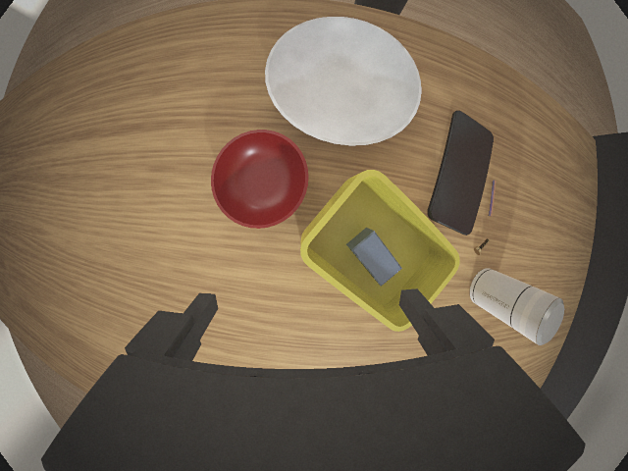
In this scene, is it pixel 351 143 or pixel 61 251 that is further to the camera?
pixel 61 251

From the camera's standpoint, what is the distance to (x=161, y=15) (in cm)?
19.3

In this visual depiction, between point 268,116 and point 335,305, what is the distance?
22.4 centimetres

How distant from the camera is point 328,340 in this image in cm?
27.0

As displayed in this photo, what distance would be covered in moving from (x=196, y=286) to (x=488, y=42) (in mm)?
2167

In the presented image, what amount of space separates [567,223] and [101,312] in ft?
2.754

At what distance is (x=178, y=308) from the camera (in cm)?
25.7

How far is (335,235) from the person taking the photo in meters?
0.249

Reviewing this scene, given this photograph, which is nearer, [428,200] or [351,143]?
[351,143]

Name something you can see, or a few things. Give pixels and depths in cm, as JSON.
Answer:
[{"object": "bin", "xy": [395, 234], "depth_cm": 25.2}, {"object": "can", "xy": [518, 304], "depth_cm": 17.7}, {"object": "bowl", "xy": [259, 179], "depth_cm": 23.6}, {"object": "bolt", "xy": [482, 245], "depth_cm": 25.5}, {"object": "phone", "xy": [461, 175], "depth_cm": 24.0}, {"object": "block", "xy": [374, 255], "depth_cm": 22.1}]

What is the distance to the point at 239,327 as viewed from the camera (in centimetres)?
26.3

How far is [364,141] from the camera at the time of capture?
0.206 metres

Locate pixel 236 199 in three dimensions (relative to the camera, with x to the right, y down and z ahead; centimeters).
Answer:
(-7.9, -3.7, 23.2)

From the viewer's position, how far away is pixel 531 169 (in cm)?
25.2

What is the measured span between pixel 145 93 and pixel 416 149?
0.348 m

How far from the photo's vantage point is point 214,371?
0.063 metres

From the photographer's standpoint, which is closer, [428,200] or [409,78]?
[409,78]

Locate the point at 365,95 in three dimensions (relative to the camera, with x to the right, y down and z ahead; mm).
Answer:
(57, -155, 227)
